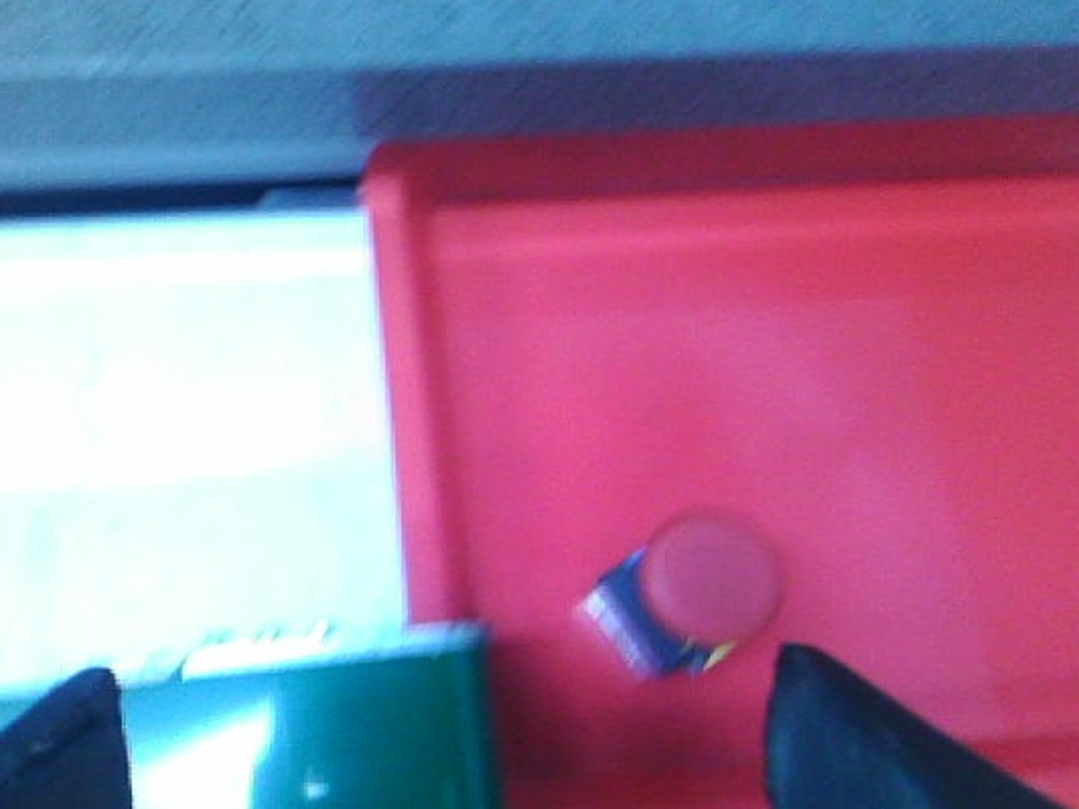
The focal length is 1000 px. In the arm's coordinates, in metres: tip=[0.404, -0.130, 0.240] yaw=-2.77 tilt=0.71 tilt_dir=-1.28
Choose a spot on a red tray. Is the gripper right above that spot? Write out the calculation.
Red tray: pixel (822, 331)
Going straight down, the gripper lands at: (426, 787)
Gap right in the picture ≈ 0.151 m
Gap up in the picture ≈ 0.162 m
Picture right, in the arm's axes = (cos(yaw), sin(yaw)) = (cos(-2.77), sin(-2.77)) = (-0.932, -0.363)
Picture up, in the arm's axes = (-sin(yaw), cos(yaw)) = (0.363, -0.932)
Move = gap right × picture right + gap up × picture up = 0.151 × (-0.932, -0.363) + 0.162 × (0.363, -0.932) = (-0.082, -0.206) m
New position = tip + move = (0.404, -0.130) + (-0.082, -0.206) = (0.322, -0.336) m
Length of the move = √((-0.082)² + (-0.206)²) = 0.222 m
Lined up (within 0.02 m)? 0.222 ≥ 0.02, so no
